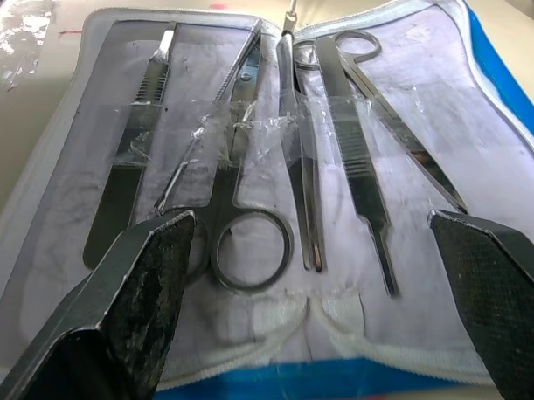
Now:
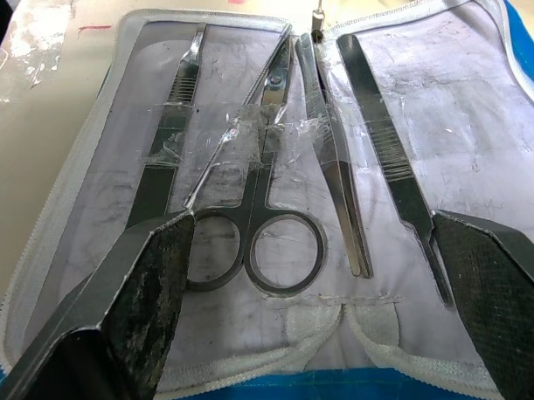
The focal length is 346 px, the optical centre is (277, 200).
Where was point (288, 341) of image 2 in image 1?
[255, 336]
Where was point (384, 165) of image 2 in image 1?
[347, 162]
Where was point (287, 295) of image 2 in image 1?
[254, 292]
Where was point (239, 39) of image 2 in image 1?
[209, 38]
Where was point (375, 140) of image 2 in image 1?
[341, 138]
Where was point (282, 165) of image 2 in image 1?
[251, 162]
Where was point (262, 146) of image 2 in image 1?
[231, 144]
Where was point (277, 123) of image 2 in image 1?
[246, 121]
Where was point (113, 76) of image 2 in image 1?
[80, 76]
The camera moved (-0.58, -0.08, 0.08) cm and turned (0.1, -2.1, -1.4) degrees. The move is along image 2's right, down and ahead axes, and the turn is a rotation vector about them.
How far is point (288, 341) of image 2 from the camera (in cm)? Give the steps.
Match in image 1: (255, 336)
Lens distortion: small
Without the rotation = (255, 336) rotated by (-0.1, 2.1, 1.4) degrees = (264, 336)
Parallax in x = 264 - 288 = -24 px
Pixels from centre = 264 - 277 = -13 px
Depth = (focal length × move right - pixels from centre × move ahead) / parallax = (346 × (-0.58) - (-13) × 0.08) / (-24) = (-200.68 - (-1.04)) / (-24) = -199.64 / (-24) = 8.3 cm
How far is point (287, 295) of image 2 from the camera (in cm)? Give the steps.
Match in image 1: (254, 292)
Lens distortion: small
Without the rotation = (254, 292) rotated by (-0.1, 2.1, 1.4) degrees = (264, 292)
Parallax in x = 264 - 287 = -23 px
Pixels from centre = 264 - 277 = -13 px
Depth = (focal length × move right - pixels from centre × move ahead) / parallax = (346 × (-0.58) - (-13) × 0.08) / (-23) = (-200.68 - (-1.04)) / (-23) = -199.64 / (-23) = 8.7 cm
